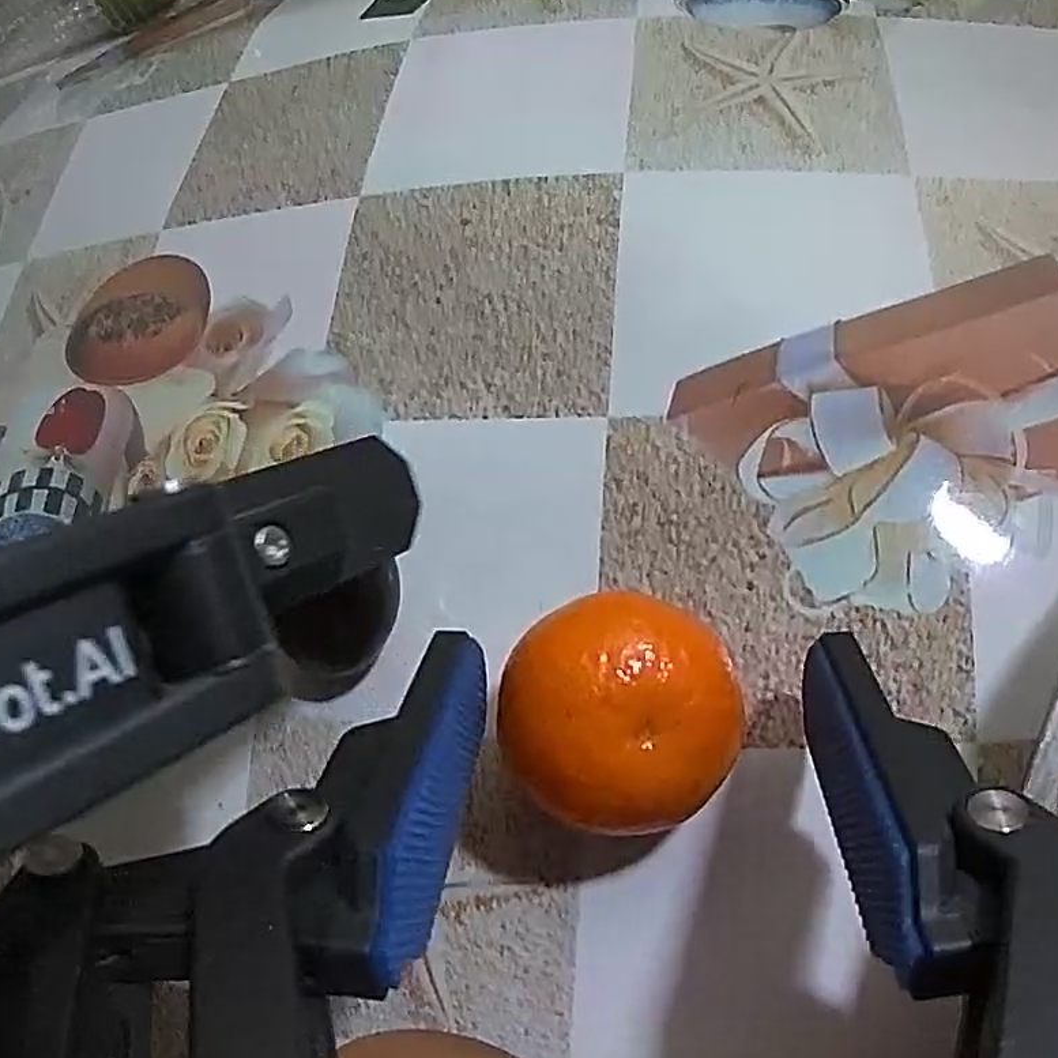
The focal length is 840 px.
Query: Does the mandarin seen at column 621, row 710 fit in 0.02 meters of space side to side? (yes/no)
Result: no
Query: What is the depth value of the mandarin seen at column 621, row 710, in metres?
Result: Approximately 0.109 meters.
